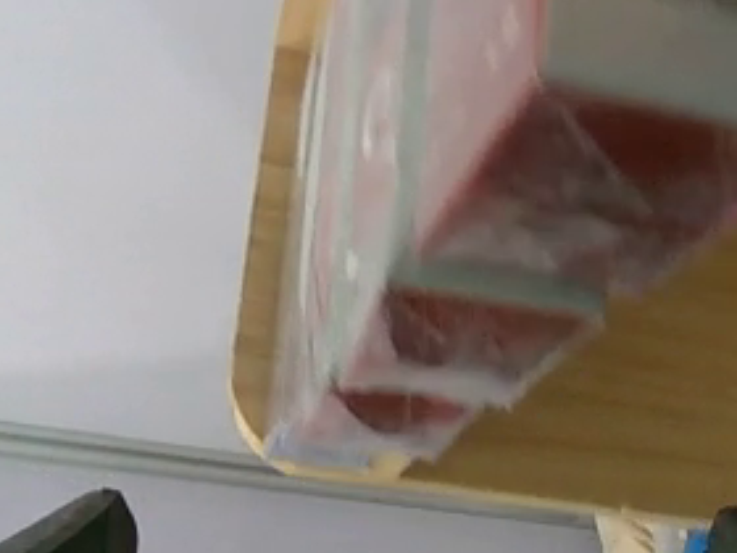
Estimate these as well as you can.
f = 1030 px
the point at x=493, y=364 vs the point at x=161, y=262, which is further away point at x=161, y=262
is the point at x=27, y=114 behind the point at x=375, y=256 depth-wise Yes
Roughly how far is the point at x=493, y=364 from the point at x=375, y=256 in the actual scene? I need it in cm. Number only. 3.3
